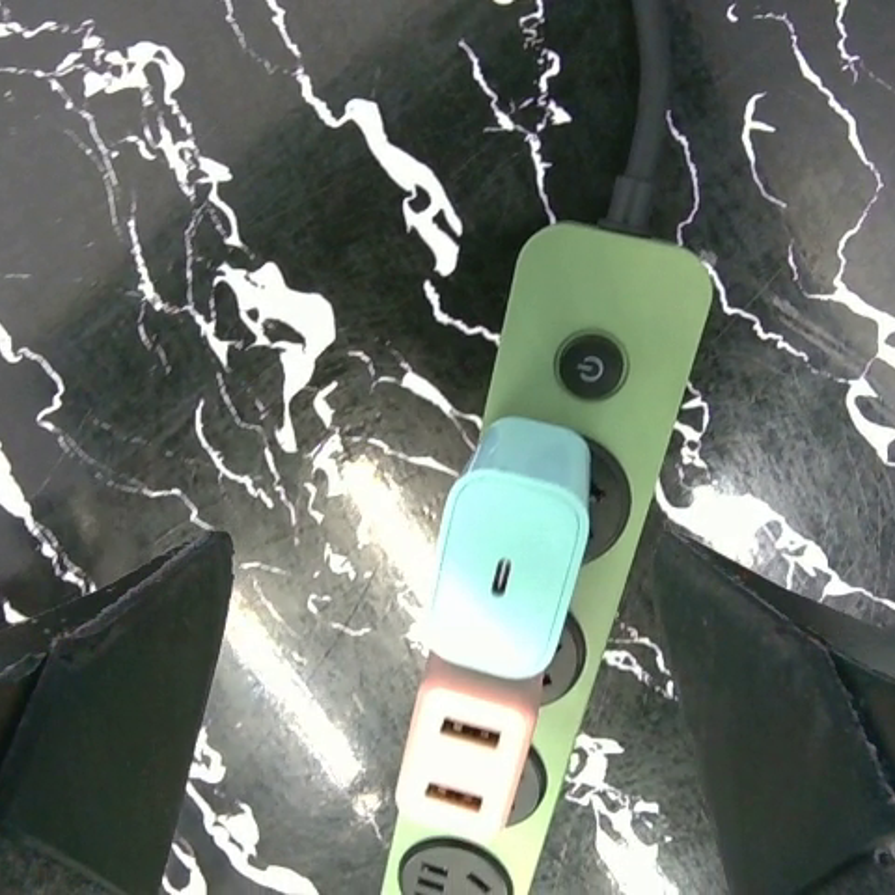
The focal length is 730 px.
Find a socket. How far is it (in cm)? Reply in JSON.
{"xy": [608, 301], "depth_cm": 16.9}
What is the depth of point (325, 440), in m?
0.226
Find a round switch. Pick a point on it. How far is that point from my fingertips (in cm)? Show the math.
Where the fingertips would meet: pixel (438, 550), depth ≈ 14.9 cm
Round switch: pixel (590, 364), depth ≈ 17.2 cm
Forward = object depth − fingertip depth = 17.2 − 14.9 = 2.3 cm
Right of the fingertips ≈ 3.5 cm
Down from the fingertips ≈ -4.1 cm
Distance = √(forward² + right² + down²) = √(2.3² + 3.5² + (-4.1)²) = 5.9 cm
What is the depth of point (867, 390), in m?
0.190
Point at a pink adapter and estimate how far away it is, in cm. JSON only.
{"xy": [459, 765], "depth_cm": 15.6}
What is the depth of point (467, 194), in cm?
19.6
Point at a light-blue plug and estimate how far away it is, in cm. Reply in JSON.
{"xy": [506, 569], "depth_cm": 14.3}
